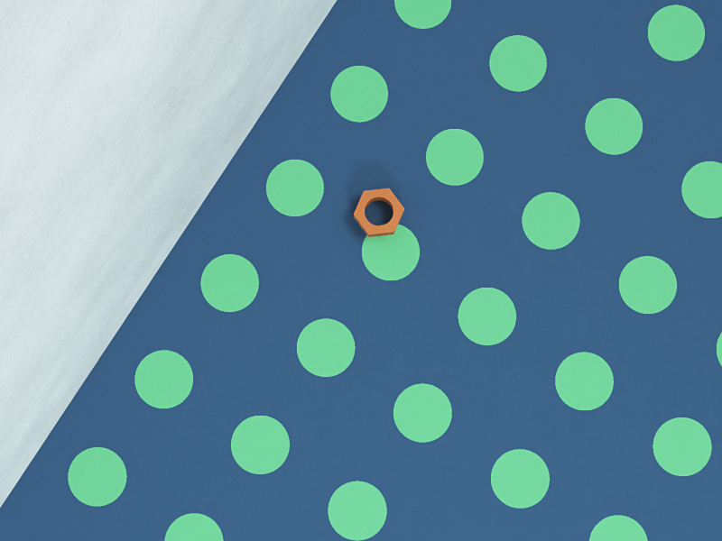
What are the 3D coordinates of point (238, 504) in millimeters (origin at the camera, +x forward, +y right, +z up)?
(447, -35, -68)

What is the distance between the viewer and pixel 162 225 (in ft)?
1.38

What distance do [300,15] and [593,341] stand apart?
127 mm

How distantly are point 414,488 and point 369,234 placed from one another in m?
0.07

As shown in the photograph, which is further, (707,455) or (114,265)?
(707,455)

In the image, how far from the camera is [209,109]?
0.39 metres

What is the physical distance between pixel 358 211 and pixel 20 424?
11.4cm

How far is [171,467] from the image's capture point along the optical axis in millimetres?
448

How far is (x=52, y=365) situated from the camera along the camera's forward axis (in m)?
0.40

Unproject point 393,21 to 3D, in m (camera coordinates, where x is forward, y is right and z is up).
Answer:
(0.460, 0.010, 0.074)

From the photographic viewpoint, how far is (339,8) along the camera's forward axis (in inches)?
18.14

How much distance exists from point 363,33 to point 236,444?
4.99 inches

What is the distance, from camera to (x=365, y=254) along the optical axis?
0.45 metres

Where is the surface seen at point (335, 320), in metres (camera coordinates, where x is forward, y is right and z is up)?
(0.452, -0.007, -0.015)

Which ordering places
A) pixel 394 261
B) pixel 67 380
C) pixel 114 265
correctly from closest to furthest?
pixel 114 265, pixel 67 380, pixel 394 261

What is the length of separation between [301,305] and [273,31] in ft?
0.29

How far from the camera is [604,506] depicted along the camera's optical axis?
0.45 meters

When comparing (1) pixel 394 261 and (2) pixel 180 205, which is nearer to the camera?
(2) pixel 180 205

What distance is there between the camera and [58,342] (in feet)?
1.26

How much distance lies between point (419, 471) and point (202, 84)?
0.472ft

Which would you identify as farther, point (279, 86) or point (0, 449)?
point (279, 86)

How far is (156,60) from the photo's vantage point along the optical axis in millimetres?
311

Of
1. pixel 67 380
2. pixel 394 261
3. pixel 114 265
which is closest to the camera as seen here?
pixel 114 265
